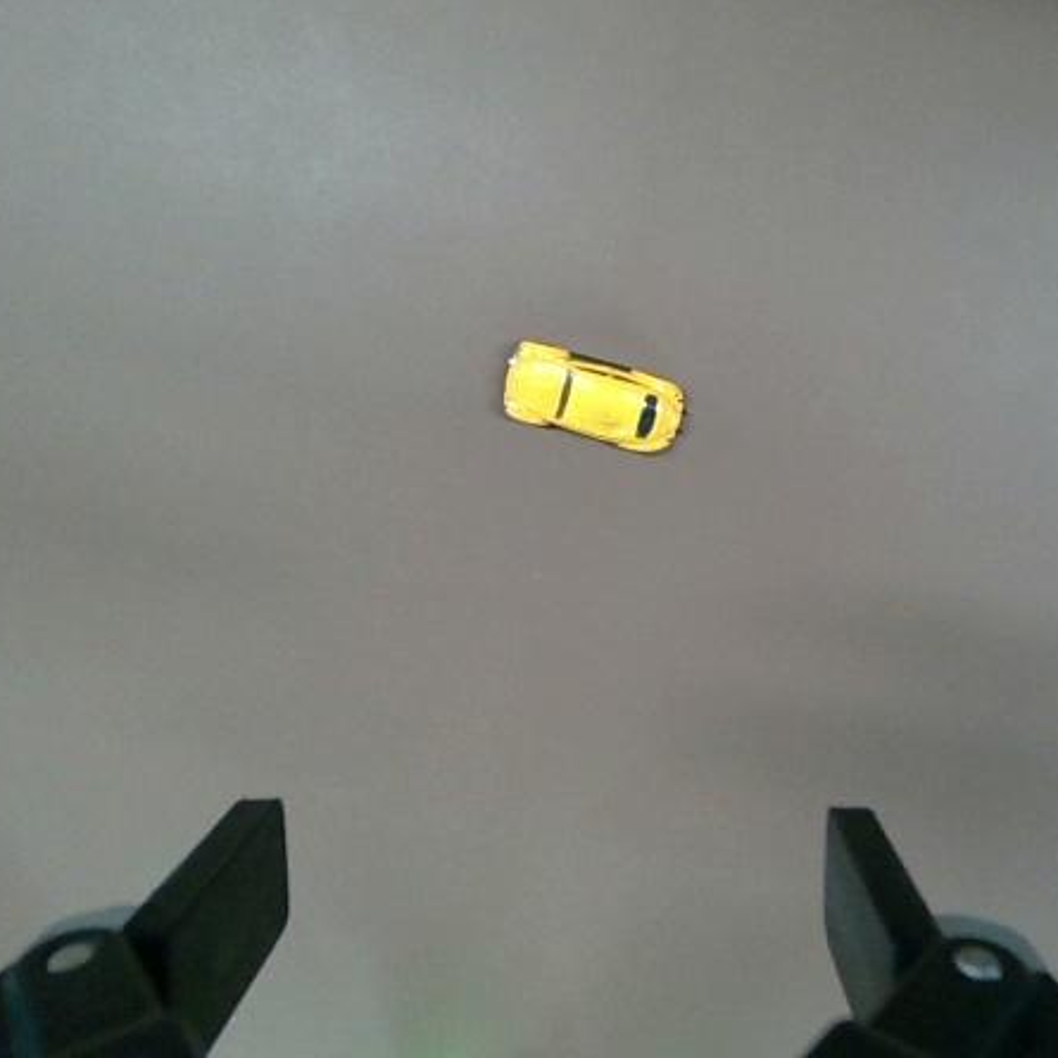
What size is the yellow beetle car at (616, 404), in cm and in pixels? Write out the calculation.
True span ~ 10.5 cm
Edges: (508, 376), (680, 421)
Apparent span = sqrt((680 - 508)**2 + (421 - 376)**2) = 178 px
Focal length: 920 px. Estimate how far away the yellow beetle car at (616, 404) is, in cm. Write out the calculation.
Depth = focal length * true span / apparent span = 920 * 10.5 / 178 = 54.3 cm
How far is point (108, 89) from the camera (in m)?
0.543
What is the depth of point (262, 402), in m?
0.573
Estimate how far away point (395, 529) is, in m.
0.586
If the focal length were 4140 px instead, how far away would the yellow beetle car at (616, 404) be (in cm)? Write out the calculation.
Depth = focal length * true span / apparent span = 4140 * 10.5 / 178 = 244.2 cm
